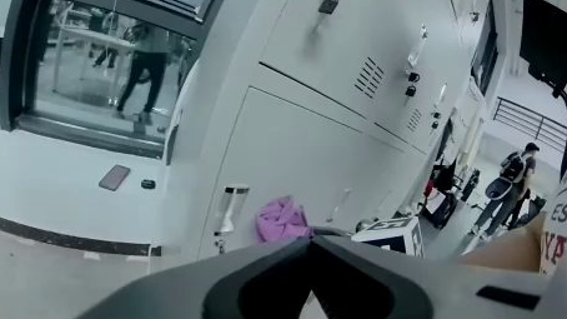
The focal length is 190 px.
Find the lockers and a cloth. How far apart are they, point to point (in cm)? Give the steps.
Lockers: at (320, 64), depth ≈ 26.7 cm
Cloth: at (280, 219), depth ≈ 24.9 cm
Gap across the image ≈ 22.9 cm
Depth gap = 26.7 − 24.9 = 1.8 cm
Distance = √(gap across the image² + depth gap²) = √(22.9² + 1.8²) = 23.0 cm
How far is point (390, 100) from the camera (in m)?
0.417
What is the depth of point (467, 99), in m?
1.319
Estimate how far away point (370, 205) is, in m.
0.627
